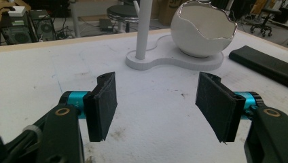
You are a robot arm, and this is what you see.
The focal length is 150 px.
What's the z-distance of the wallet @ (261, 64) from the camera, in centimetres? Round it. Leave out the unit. 34
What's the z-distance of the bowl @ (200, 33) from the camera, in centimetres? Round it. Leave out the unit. 28
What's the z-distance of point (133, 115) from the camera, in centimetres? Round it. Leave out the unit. 20
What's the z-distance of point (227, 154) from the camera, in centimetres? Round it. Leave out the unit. 17
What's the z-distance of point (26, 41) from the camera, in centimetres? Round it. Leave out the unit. 115
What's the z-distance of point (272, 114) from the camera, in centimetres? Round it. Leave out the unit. 7
